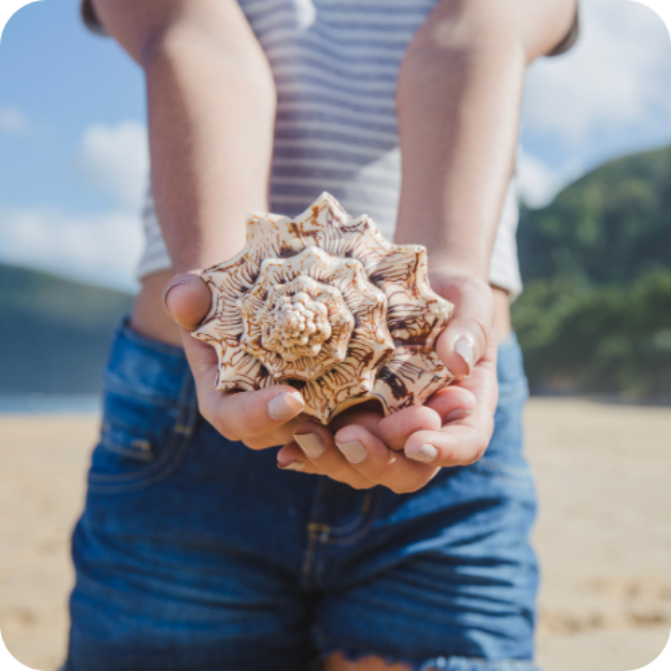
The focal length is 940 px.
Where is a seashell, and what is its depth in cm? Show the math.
Location: (326, 314)
Endpoints: (203, 277), (452, 376)
Size in the image = √((452 − 203)² + (376 − 277)²) = 268 px
Physical size ≈ 13.5 cm
Depth = focal length × physical size ÷ size in the image = 940 × 13.5 ÷ 268 = 47.4 cm
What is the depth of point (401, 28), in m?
0.59
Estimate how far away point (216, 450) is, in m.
0.54
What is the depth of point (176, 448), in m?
0.55
